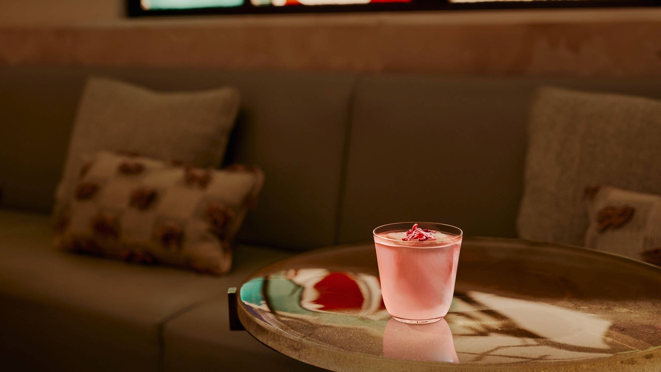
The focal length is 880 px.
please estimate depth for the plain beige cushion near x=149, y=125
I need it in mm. Somewhere near 2341 millimetres.
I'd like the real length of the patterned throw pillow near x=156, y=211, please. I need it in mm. Maybe 440 millimetres.
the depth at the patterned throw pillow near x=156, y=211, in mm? 2058 millimetres, roughly.
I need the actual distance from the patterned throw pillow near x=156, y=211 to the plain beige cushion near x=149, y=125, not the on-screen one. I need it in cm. I'd say 36.6 centimetres.
